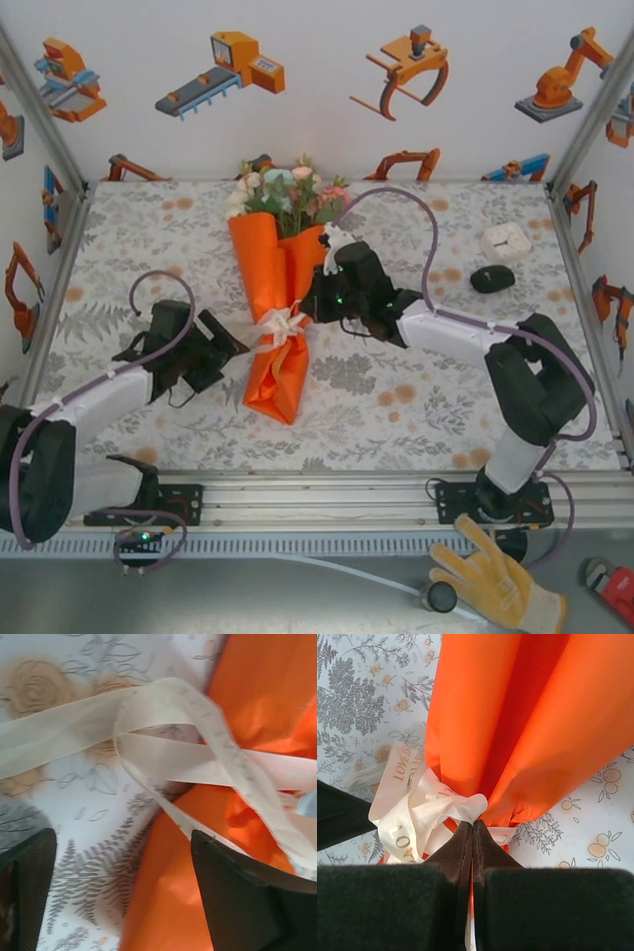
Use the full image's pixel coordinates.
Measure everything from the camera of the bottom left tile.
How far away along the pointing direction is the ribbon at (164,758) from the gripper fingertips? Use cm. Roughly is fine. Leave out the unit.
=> 5
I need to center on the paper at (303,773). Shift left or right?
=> right
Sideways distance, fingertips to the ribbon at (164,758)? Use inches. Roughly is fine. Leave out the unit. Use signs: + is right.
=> +1
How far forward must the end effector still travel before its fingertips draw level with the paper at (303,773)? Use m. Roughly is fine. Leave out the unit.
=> 0.03
